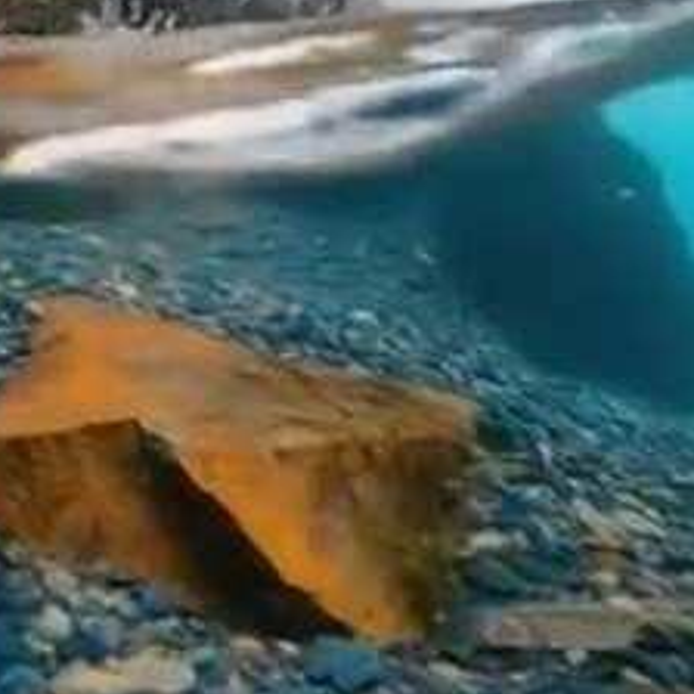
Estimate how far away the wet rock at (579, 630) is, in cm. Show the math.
Endpoints: (470, 630), (688, 624)
Real size ≈ 8.8 cm
Apparent size = √((688 - 470)² + (630 - 624)²) = 218 px
Focal length ≈ 960 px
Depth = focal length × real size / apparent size = 960 × 8.8 / 218 = 38.8 cm
